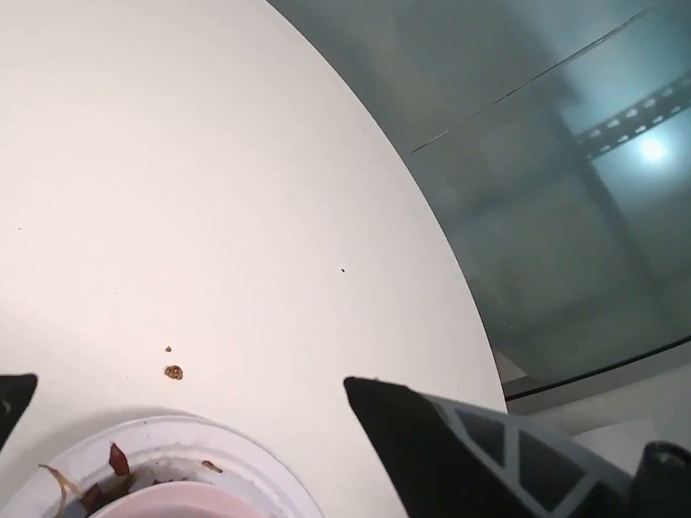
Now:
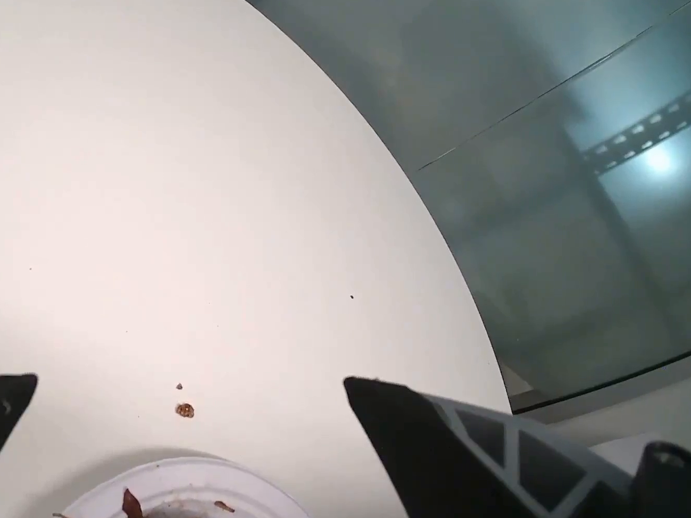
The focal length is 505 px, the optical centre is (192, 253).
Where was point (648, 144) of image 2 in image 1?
[642, 129]
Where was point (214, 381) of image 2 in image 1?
[205, 350]
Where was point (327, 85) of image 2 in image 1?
[322, 65]
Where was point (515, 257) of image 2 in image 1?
[509, 243]
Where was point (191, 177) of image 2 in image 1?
[183, 148]
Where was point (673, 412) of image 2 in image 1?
[668, 399]
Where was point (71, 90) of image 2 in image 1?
[63, 58]
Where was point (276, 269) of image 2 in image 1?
[267, 242]
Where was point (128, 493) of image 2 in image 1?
[115, 448]
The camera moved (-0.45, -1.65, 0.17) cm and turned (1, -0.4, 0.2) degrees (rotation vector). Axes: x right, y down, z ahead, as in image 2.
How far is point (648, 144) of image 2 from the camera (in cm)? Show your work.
In image 1: (642, 129)
Lens distortion: too large to triangulate
Depth by eye ≈ 82.2 cm
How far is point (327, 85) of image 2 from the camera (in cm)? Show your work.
In image 1: (322, 65)
Lens distortion: small
Corrected for the turn = (322, 65) rotated by (-1, 0.4, -0.2) degrees = (324, 74)
Disparity in y = 74 - 85 = -11 px
Pixels from centre = 74 - 253 = -179 px
Depth = (focal length * move down - pixels from centre * move ahead) / disparity = (505 * (-1.65) - (-179) * 0.17) / (-11) = (-833.25 - (-30.43)) / (-11) = -802.82 / (-11) = 73.0 cm
